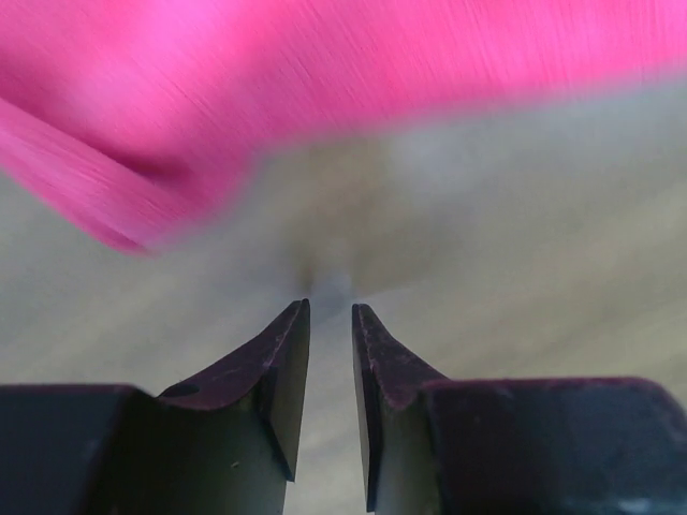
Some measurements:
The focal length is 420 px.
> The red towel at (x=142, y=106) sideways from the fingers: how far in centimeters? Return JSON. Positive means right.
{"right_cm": -5.2}
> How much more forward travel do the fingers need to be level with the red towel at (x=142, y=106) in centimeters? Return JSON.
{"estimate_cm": 2.8}
